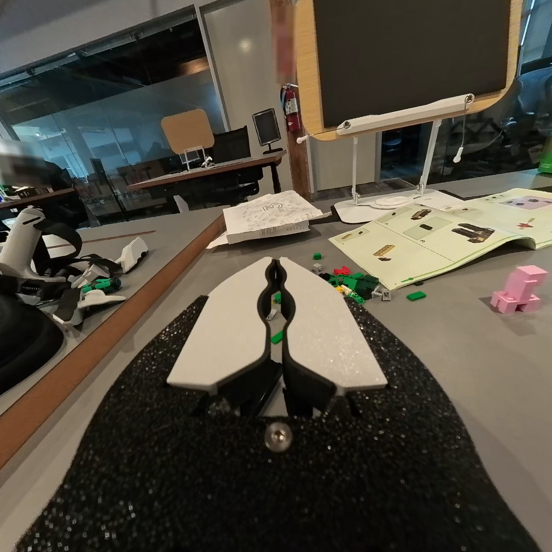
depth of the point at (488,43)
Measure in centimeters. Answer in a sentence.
The range from the camera to the point at (488,43) is 36.4 centimetres.
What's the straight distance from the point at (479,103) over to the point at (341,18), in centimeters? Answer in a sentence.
The real-world distance between the point at (479,103) and the point at (341,18) is approximately 27.1 centimetres.
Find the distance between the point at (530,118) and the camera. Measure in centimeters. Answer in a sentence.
The camera sees the point at (530,118) at a depth of 264.6 centimetres.
